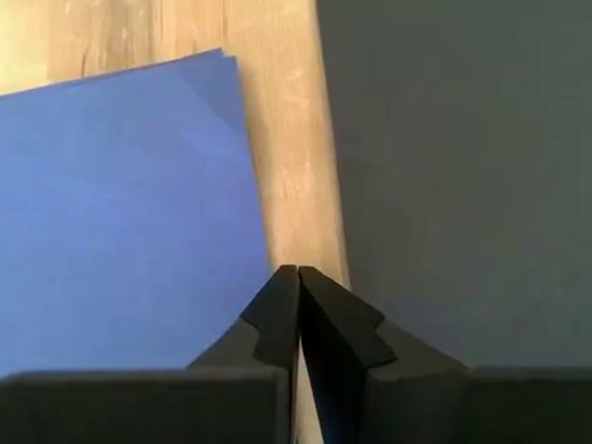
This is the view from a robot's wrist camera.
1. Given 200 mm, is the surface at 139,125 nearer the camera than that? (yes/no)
yes
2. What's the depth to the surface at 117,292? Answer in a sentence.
It's roughly 109 mm from the lens.
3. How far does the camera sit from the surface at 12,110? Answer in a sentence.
That's 122 mm.
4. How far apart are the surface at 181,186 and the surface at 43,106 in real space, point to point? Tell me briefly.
roughly 55 mm
